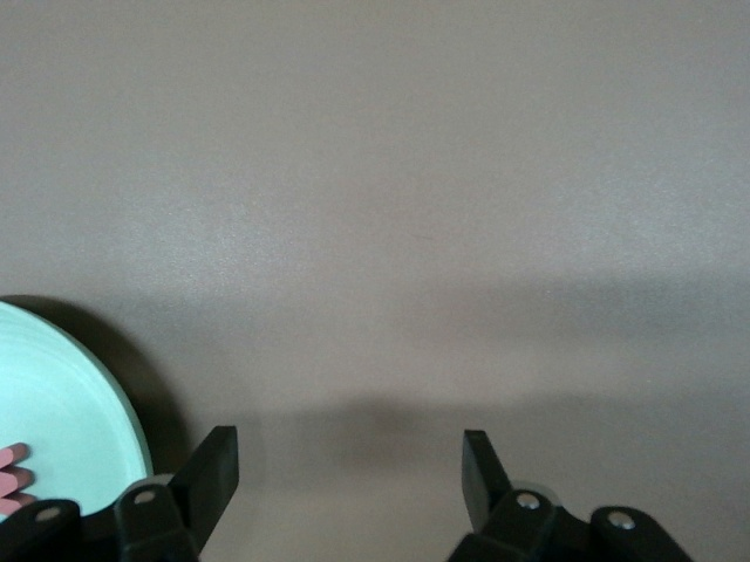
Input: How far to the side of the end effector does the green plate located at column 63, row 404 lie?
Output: Close to 15.2 cm left.
